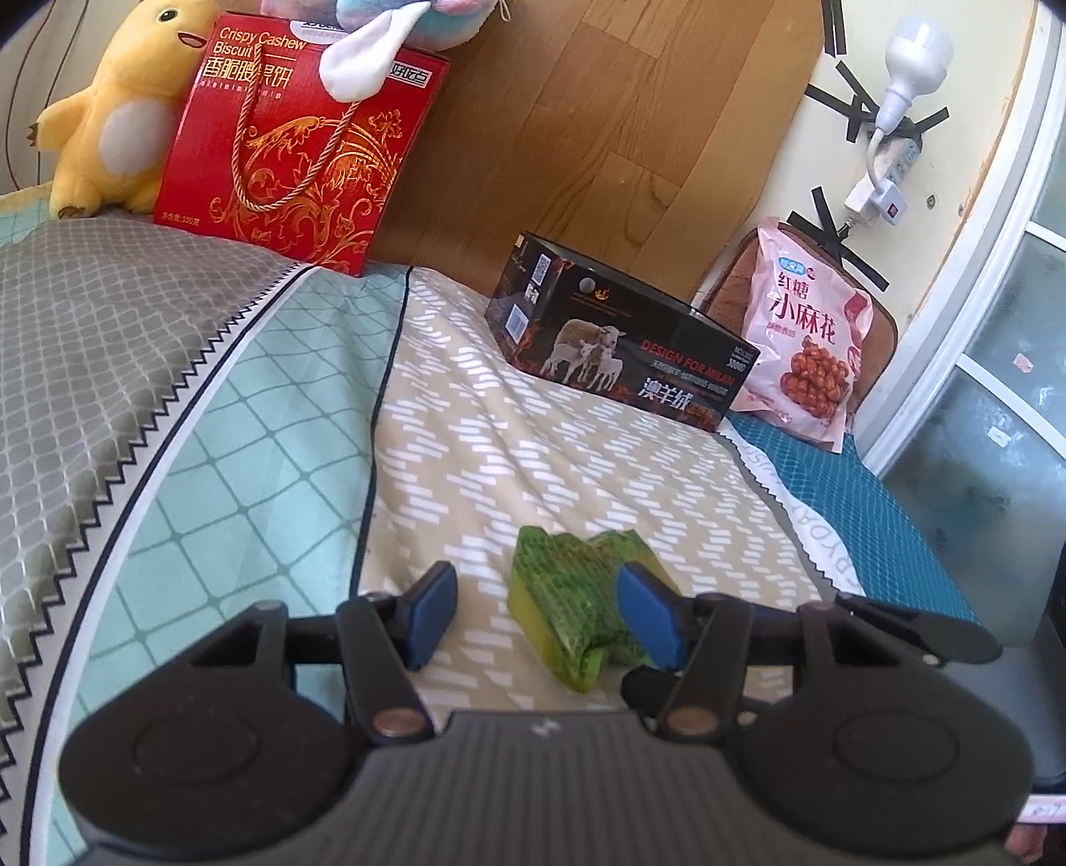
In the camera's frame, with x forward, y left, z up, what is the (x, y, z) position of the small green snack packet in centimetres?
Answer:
(15.6, -0.6, -4.6)
